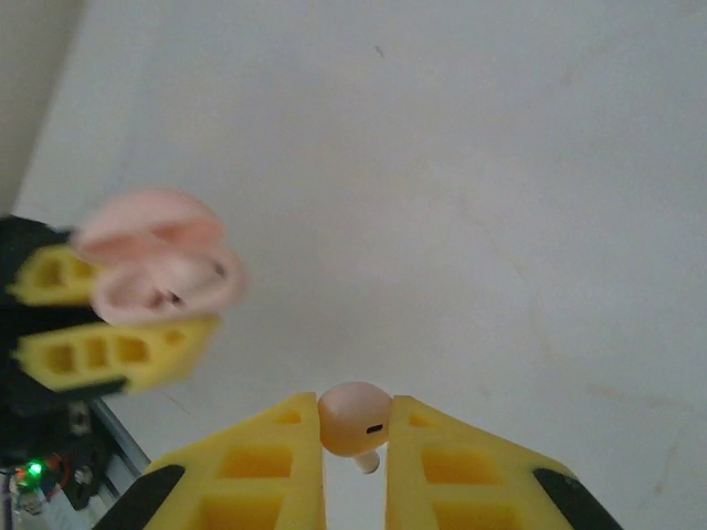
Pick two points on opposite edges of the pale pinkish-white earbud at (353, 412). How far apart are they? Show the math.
Actual span ≈ 1.5 cm
Endpoints: (348, 457), (357, 382)
Apparent span = √((357 - 348)² + (457 - 382)²) = 76 px
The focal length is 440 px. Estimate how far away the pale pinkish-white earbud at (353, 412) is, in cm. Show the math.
Distance from the camera = focal length · actual span / apparent span = 440 · 1.5 / 76 = 8.7 cm
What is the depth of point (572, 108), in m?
0.211
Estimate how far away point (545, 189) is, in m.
0.213
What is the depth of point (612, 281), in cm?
19.3
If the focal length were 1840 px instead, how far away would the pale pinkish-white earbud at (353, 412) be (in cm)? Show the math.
Distance from the camera = focal length · actual span / apparent span = 1840 · 1.5 / 76 = 36.3 cm
